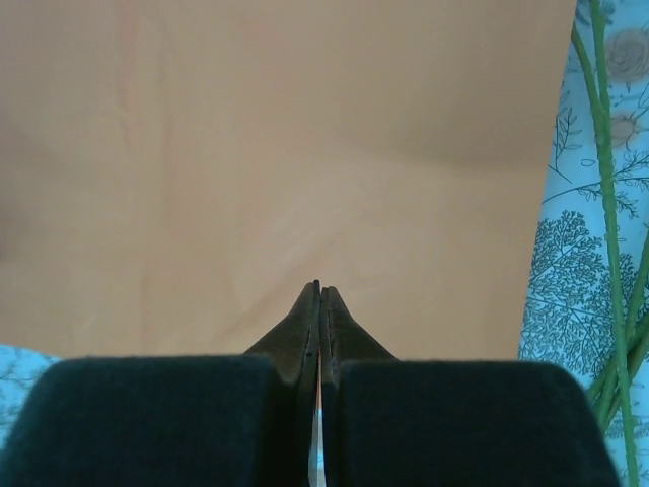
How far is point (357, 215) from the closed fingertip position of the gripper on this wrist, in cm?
12.0

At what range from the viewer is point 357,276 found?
0.269 metres

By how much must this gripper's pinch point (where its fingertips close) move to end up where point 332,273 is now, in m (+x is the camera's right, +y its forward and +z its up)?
(0.006, 0.124, -0.002)

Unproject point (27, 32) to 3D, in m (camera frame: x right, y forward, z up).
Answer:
(-0.227, 0.300, 0.159)

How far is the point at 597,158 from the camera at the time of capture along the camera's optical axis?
8.77 inches

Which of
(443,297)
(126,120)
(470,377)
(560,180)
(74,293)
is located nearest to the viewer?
(470,377)

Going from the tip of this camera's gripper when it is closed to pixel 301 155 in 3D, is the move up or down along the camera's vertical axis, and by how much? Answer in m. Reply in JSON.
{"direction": "up", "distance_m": 0.076}

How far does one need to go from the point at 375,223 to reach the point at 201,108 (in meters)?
0.144

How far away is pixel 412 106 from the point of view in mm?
241

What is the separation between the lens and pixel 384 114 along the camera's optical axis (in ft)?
0.808

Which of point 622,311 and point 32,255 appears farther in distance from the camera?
point 32,255

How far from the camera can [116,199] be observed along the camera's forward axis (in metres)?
0.306

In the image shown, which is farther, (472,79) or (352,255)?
(352,255)

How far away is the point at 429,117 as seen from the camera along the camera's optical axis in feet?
0.788

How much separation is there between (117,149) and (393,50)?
212mm

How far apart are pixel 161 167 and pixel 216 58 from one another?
0.087m

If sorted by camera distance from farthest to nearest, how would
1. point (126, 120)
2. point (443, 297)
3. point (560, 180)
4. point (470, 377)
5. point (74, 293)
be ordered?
point (74, 293)
point (126, 120)
point (443, 297)
point (560, 180)
point (470, 377)

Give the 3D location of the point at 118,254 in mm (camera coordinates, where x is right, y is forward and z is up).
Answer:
(-165, 315, -10)

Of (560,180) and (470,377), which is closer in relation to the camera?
(470,377)

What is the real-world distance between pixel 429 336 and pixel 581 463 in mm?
245

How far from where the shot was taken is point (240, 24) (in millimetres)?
258

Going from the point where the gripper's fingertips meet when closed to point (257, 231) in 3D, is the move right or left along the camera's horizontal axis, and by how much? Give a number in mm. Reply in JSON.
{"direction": "left", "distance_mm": 47}

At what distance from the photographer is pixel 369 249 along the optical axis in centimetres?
26.4

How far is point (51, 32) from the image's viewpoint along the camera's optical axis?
0.295 m

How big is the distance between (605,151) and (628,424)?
0.166 m

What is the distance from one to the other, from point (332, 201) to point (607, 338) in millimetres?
188

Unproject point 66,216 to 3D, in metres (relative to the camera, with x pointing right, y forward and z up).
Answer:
(-0.212, 0.322, 0.021)
